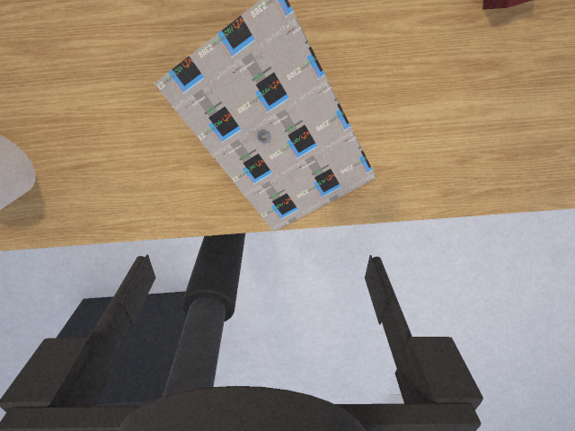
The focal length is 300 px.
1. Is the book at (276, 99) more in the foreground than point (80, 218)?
yes
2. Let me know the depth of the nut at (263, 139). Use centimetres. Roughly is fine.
~33 centimetres
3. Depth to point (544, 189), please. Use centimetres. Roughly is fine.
~42 centimetres
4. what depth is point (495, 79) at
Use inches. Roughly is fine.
~13 inches
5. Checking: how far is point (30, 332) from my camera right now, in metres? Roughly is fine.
~1.64 metres
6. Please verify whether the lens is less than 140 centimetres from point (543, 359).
no
